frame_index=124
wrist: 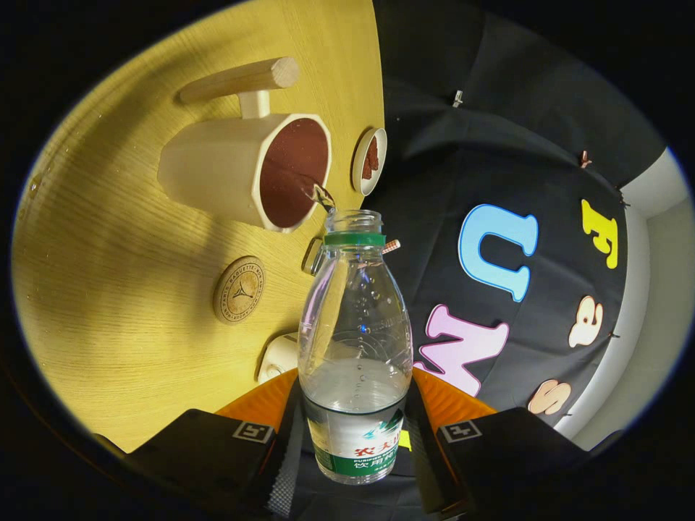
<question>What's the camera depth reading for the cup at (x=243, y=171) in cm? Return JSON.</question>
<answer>{"answer_cm": 9.8}</answer>
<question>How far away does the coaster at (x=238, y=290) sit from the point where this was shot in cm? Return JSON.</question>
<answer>{"answer_cm": 25.3}</answer>
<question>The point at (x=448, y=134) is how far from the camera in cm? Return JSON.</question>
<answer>{"answer_cm": 75.6}</answer>
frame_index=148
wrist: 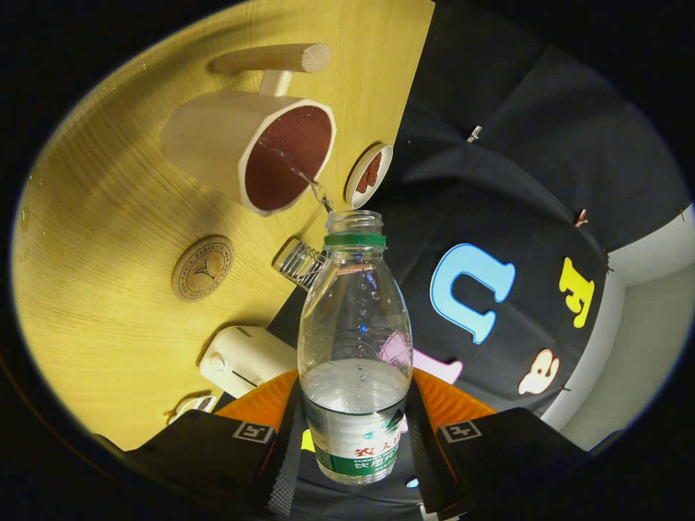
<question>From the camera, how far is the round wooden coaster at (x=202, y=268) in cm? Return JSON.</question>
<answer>{"answer_cm": 23.1}</answer>
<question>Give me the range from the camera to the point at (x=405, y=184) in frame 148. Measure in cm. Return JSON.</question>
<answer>{"answer_cm": 79.3}</answer>
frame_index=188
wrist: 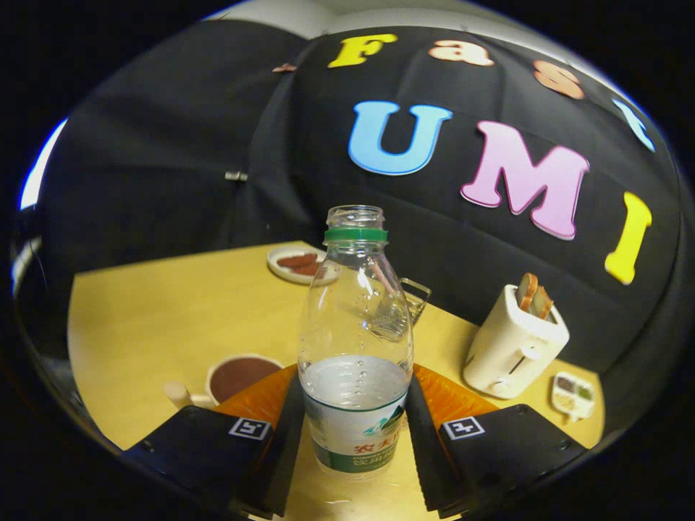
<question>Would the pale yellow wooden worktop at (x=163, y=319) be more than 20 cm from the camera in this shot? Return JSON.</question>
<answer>{"answer": true}</answer>
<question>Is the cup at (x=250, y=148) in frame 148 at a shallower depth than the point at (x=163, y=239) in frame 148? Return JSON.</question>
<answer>{"answer": true}</answer>
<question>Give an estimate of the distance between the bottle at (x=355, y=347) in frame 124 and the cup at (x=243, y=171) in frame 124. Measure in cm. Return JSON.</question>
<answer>{"answer_cm": 10.6}</answer>
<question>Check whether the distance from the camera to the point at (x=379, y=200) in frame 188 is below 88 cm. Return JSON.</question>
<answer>{"answer": true}</answer>
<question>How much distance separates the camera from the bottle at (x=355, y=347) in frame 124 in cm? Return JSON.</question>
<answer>{"answer_cm": 9.6}</answer>
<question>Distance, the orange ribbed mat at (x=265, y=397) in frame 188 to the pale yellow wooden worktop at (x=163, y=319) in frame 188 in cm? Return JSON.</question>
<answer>{"answer_cm": 34.4}</answer>
